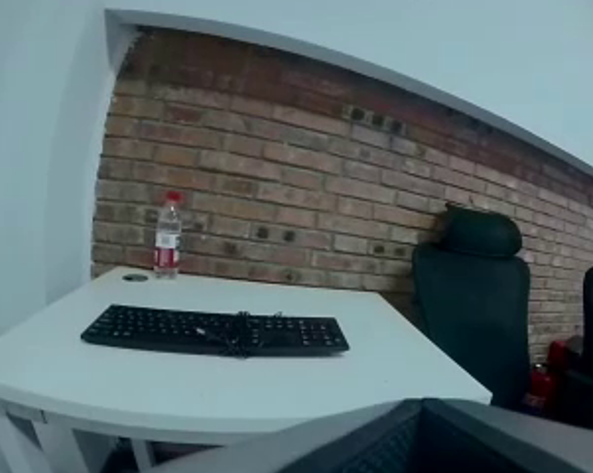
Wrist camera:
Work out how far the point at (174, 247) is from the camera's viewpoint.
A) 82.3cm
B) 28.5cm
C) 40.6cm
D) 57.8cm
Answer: A
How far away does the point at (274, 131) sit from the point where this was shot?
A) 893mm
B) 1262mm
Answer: A
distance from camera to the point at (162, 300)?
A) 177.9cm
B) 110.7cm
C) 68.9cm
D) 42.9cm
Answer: C
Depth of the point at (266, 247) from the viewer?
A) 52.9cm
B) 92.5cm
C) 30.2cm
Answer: B
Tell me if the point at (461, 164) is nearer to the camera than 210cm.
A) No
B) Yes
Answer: B
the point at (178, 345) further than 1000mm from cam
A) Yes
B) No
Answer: B
